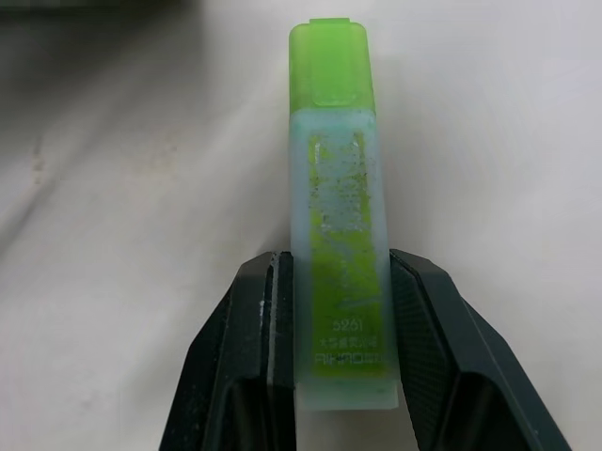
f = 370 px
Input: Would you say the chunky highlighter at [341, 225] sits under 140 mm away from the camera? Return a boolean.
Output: True
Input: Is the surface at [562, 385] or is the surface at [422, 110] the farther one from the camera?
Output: surface at [422, 110]
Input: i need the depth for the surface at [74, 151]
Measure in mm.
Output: 112
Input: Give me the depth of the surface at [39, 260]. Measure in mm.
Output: 102
